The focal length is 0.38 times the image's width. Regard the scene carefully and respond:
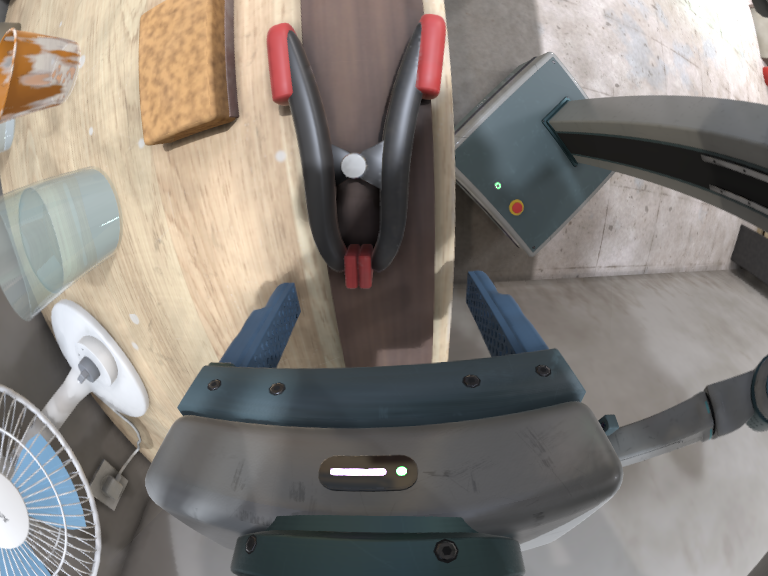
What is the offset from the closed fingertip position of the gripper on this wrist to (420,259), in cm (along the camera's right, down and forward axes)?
(2.5, -2.0, 1.9)

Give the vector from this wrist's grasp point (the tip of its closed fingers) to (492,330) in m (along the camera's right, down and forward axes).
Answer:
(0.049, 0.016, -0.044)

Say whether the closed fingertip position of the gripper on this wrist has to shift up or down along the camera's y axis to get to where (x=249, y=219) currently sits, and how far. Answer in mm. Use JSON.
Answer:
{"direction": "up", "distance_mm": 49}

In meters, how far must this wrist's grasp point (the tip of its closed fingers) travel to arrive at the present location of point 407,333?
0.06

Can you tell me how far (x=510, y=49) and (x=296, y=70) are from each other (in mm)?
1096

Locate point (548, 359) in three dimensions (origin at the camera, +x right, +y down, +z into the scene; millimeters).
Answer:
(46, 20, 71)

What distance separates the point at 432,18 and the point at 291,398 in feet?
0.55

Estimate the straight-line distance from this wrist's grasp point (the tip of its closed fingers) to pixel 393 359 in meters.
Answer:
0.08

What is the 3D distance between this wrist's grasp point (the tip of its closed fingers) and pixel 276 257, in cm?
8.2

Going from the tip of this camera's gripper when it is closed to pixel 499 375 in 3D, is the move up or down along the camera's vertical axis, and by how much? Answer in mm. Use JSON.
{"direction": "down", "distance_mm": 20}

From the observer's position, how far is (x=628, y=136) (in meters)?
0.37

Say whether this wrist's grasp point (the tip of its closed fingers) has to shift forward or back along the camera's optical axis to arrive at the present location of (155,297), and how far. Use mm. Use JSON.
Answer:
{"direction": "forward", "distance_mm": 46}

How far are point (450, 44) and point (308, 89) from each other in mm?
1010

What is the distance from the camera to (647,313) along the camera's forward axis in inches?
33.48

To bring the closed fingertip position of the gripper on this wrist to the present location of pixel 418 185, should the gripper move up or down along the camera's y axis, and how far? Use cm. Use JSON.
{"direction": "up", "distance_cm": 6.2}

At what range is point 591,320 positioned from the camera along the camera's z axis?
87.3cm

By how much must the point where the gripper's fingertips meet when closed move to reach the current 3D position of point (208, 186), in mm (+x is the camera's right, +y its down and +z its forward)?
(-119, -72, 2)

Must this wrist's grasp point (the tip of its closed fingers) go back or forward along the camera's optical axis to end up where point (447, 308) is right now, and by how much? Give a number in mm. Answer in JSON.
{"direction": "forward", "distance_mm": 46}

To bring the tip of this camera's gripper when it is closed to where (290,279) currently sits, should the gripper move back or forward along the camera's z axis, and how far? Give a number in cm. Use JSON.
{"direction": "forward", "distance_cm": 3.6}

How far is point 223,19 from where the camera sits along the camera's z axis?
10.1 cm
